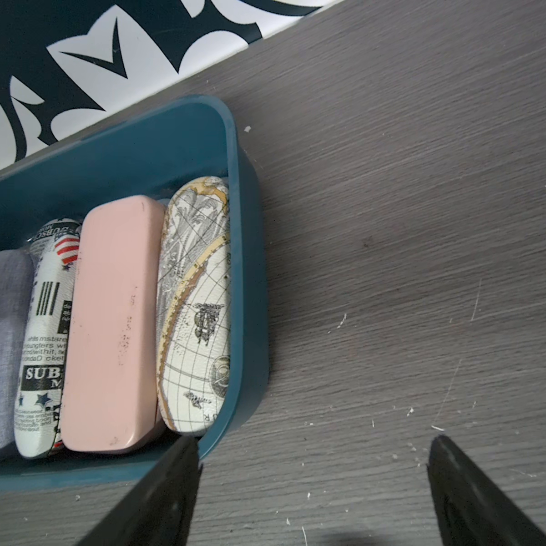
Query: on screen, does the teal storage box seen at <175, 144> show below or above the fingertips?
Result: above
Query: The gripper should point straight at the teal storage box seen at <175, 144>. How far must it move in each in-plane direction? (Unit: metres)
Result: left 0.13 m, up 0.06 m
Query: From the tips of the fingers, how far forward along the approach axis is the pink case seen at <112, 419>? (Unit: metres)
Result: 0.07 m
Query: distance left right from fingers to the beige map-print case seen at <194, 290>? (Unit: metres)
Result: left 0.08 m
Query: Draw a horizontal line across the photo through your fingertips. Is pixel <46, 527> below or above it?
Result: below
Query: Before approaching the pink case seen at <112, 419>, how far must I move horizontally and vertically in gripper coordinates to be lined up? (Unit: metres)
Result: left 0.13 m, down 0.07 m
